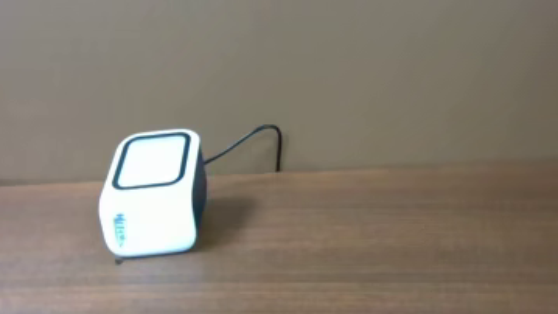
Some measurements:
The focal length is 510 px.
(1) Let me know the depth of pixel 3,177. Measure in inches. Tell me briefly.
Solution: Looking through the camera, pixel 3,177 is about 28.8 in away.
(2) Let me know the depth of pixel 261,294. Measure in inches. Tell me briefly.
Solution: Looking through the camera, pixel 261,294 is about 16.5 in away.
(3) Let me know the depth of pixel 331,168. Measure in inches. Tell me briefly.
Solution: Looking through the camera, pixel 331,168 is about 24.9 in away.
